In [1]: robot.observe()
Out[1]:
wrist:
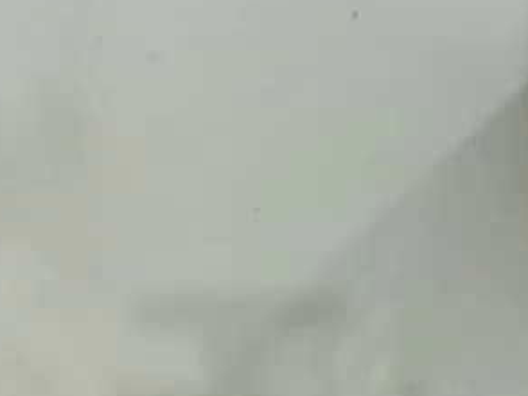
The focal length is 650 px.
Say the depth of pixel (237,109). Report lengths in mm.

263

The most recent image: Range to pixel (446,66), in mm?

275

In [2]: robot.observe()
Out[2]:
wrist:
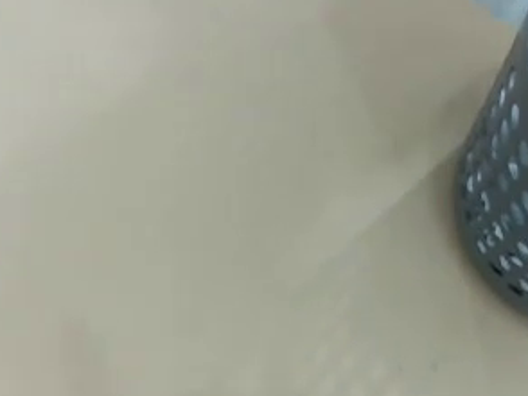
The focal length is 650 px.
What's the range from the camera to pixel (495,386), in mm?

452

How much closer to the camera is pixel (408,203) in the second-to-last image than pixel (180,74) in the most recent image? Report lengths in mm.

263

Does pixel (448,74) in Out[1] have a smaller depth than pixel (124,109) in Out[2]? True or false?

true

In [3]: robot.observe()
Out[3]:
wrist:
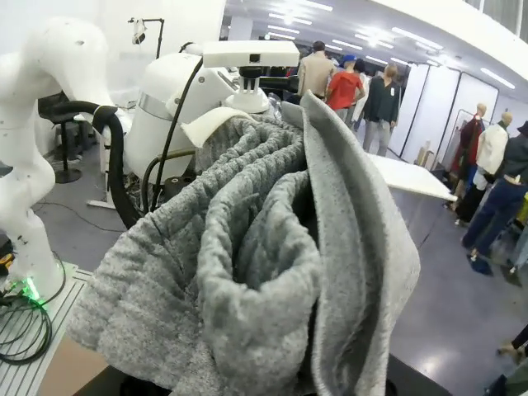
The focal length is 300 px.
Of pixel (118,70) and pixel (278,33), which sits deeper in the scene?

pixel (278,33)

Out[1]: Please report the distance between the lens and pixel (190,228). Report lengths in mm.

251

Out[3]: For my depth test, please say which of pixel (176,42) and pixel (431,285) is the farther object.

pixel (176,42)

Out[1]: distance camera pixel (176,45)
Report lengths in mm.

268

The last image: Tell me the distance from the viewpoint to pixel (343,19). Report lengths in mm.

4305

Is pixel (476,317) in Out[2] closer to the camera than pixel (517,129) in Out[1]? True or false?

false

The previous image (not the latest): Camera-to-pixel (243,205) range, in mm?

488

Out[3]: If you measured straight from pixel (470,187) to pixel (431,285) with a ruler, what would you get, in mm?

1823

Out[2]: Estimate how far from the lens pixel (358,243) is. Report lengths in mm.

484

